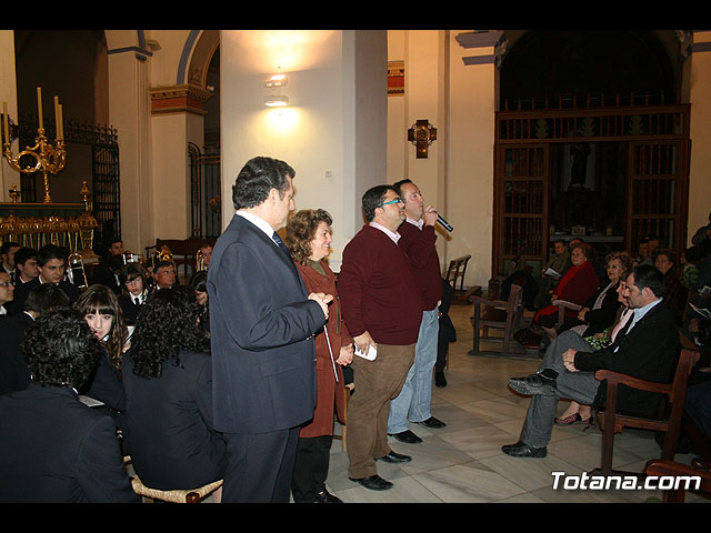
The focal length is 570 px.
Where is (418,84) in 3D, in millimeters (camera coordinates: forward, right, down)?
(9859, 1083, -3135)

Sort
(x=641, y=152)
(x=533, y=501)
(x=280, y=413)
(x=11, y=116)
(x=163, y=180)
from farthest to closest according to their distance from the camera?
1. (x=163, y=180)
2. (x=641, y=152)
3. (x=11, y=116)
4. (x=533, y=501)
5. (x=280, y=413)

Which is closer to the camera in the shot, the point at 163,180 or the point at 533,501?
the point at 533,501

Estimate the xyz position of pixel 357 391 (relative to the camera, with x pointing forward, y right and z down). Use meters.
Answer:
(3.14, 0.01, 0.69)

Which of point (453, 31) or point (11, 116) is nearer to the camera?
point (11, 116)

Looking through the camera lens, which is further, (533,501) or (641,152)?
(641,152)

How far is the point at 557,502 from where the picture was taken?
303 centimetres

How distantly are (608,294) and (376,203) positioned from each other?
2.75 meters

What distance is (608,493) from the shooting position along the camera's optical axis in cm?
308

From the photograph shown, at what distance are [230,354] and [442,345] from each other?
3250 mm

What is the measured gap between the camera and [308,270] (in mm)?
2963

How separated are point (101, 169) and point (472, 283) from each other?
8189mm

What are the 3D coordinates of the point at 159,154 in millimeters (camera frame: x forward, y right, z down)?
(11938, -4097, -2333)

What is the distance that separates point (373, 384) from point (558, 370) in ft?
4.18

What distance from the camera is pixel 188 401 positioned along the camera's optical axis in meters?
2.20

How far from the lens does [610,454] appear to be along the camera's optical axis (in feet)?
10.7

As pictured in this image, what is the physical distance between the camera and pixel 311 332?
2.07 m

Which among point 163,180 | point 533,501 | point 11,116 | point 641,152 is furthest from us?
point 163,180

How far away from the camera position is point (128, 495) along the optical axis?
1.62 m

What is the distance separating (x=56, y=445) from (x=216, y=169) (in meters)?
11.7

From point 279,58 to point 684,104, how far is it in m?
7.18

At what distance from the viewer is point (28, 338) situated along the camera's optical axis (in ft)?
5.60

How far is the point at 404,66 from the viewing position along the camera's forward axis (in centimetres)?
987
